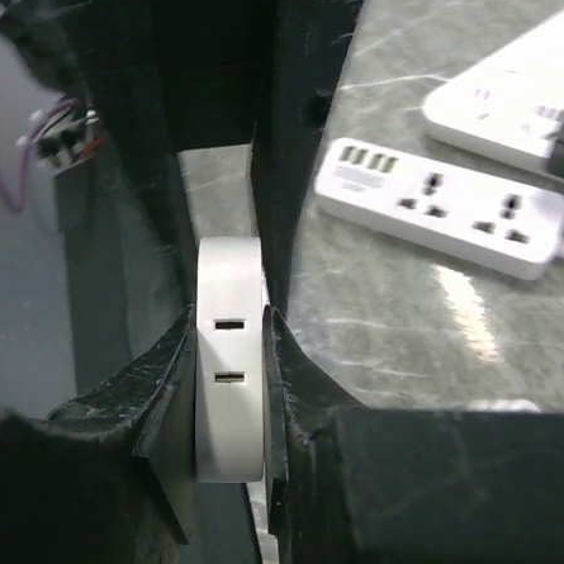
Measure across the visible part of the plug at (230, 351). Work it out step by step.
Actual span ≈ 6.1 cm
Endpoints: (229, 482), (232, 237)
Span in the image = √((232 - 229)² + (482 - 237)²) = 245 px
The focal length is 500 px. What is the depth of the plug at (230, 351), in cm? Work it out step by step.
Depth = focal length × actual span / span in the image = 500 × 6.1 / 245 = 12.4 cm
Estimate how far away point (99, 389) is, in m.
0.087
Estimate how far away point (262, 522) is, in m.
0.315
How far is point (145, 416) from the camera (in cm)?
7.8
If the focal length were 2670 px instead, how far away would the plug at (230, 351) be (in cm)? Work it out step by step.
Depth = focal length × actual span / span in the image = 2670 × 6.1 / 245 = 66.5 cm
